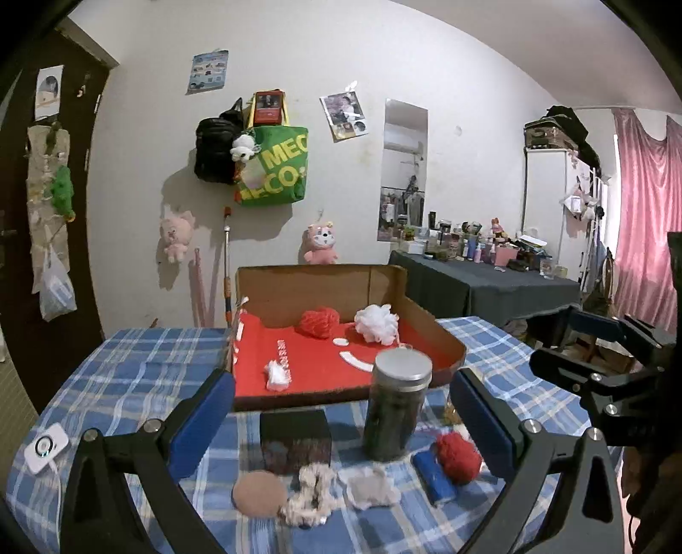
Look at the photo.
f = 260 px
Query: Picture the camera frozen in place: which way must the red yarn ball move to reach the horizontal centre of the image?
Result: Left.
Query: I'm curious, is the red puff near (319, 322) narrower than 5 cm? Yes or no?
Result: No.
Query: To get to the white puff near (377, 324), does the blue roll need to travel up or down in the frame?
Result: Up.
